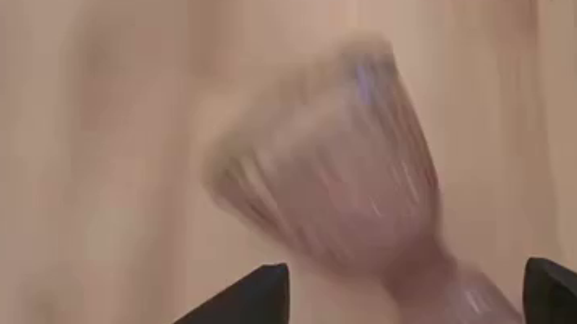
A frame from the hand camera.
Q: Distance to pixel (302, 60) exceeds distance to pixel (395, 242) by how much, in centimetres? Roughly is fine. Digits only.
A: 4
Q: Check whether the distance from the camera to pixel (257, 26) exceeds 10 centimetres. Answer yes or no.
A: yes
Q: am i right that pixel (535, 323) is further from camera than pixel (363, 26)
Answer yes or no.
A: no
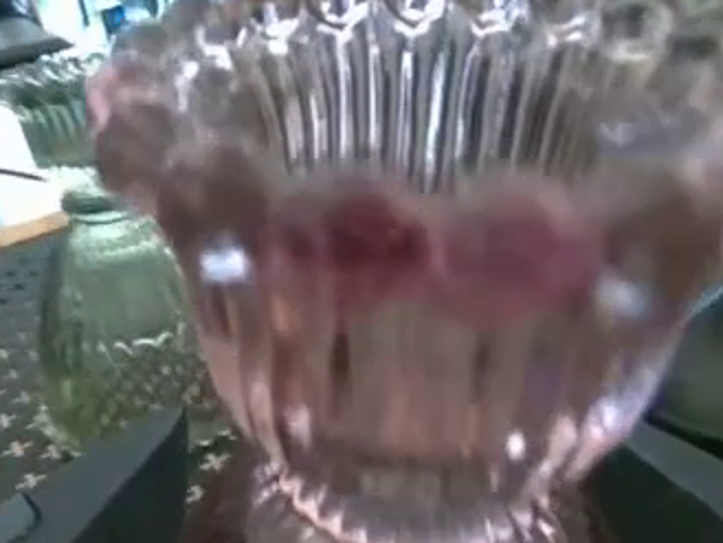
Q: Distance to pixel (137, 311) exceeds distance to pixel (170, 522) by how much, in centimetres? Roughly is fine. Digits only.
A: 8
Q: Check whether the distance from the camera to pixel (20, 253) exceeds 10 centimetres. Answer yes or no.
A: yes
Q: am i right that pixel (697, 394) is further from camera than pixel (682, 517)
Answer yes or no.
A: yes
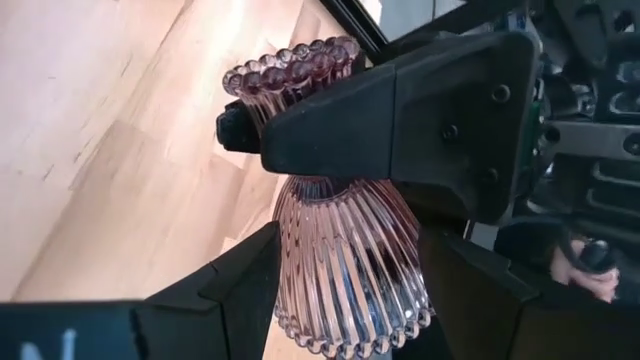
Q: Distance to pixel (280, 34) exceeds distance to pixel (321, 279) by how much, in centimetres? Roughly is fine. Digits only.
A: 35
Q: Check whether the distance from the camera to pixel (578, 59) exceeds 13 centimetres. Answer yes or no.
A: no
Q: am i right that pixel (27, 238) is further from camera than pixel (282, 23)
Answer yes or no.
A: no
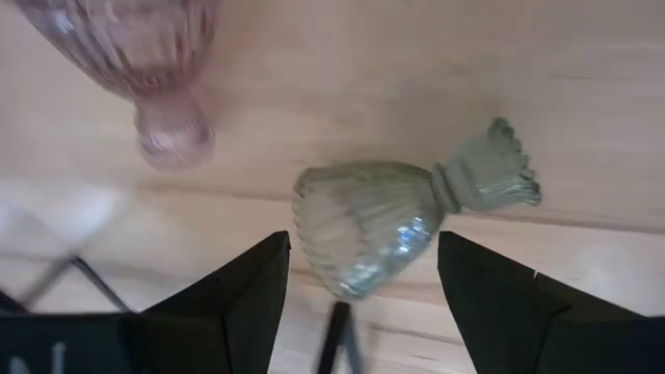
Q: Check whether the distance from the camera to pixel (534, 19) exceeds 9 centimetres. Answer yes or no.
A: yes
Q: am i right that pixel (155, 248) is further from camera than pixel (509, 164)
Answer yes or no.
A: yes
